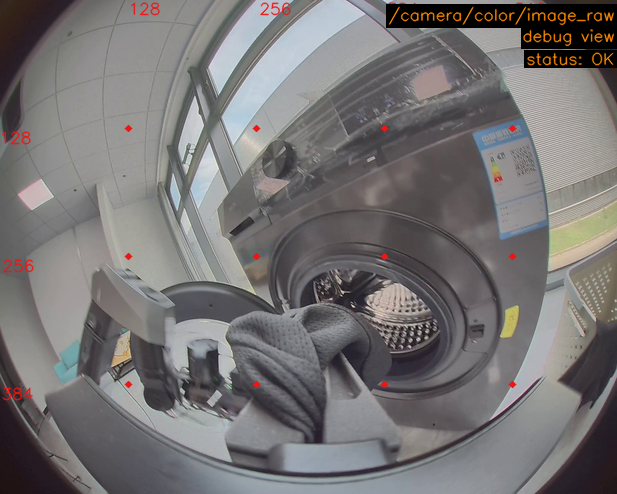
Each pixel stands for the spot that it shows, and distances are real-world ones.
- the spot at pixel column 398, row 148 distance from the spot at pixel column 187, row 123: 279 centimetres.
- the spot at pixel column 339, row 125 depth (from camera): 17 centimetres.
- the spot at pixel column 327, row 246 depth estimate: 26 centimetres.
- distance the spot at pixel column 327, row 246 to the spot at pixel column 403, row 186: 14 centimetres.
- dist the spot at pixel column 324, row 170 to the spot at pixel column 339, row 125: 6 centimetres.
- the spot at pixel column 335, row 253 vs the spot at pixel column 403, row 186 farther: The spot at pixel column 335, row 253.
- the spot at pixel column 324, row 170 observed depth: 20 centimetres.
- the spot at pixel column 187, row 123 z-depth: 164 centimetres.
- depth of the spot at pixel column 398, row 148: 14 centimetres.
